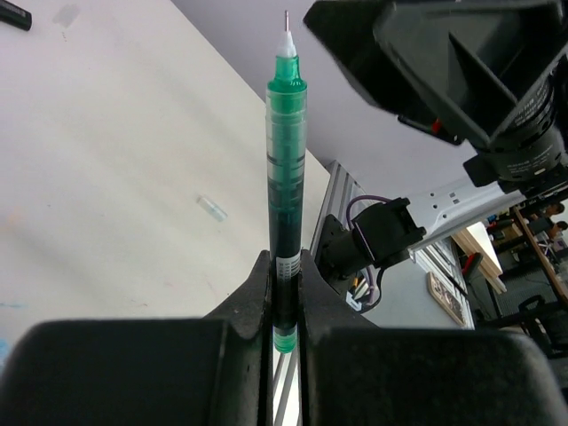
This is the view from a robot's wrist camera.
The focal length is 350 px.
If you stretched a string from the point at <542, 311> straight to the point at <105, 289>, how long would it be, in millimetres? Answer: ~4073 millimetres
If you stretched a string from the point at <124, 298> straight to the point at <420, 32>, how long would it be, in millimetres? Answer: ~296 millimetres
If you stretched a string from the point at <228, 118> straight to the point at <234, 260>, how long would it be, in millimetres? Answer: ~259 millimetres
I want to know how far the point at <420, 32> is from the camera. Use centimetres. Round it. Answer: ~13 centimetres
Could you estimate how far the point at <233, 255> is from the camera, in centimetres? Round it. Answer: ~43 centimetres
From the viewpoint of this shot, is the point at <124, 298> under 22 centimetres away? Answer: Nope
